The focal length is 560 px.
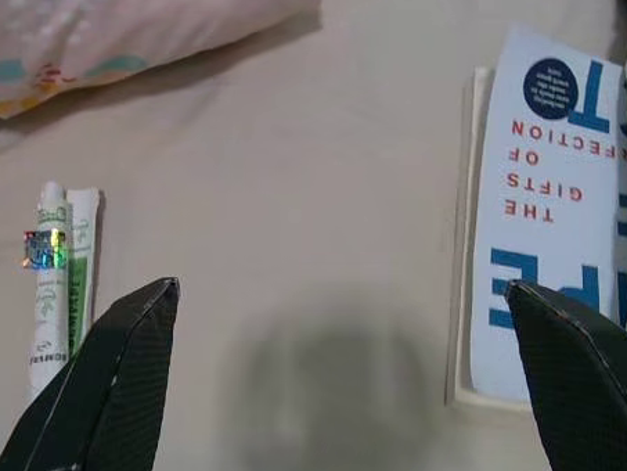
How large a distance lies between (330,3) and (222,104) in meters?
0.110

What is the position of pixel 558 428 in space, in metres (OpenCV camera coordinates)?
(0.040, 0.032, 0.093)

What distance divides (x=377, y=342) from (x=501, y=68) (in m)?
0.169

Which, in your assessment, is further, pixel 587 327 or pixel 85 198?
pixel 85 198

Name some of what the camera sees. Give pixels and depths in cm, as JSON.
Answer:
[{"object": "white book", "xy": [541, 215], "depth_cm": 29.5}, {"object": "tube", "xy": [61, 284], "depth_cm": 31.4}]

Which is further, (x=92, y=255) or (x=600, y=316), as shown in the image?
(x=92, y=255)

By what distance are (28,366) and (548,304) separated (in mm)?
300

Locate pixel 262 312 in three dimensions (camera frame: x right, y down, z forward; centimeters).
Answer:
(-2.9, 4.3, 31.9)

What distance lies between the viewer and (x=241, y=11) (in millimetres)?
331

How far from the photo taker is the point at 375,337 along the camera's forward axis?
31.0 cm

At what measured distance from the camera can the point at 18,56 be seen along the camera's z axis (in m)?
0.298

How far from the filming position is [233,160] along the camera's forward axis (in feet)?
1.161

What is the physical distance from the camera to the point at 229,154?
13.98 inches

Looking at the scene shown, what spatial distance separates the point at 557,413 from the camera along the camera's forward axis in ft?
0.307

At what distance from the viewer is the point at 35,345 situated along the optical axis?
300mm

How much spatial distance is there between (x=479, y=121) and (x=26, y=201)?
287mm

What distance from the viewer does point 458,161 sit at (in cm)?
34.3

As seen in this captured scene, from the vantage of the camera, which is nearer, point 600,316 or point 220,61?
point 600,316
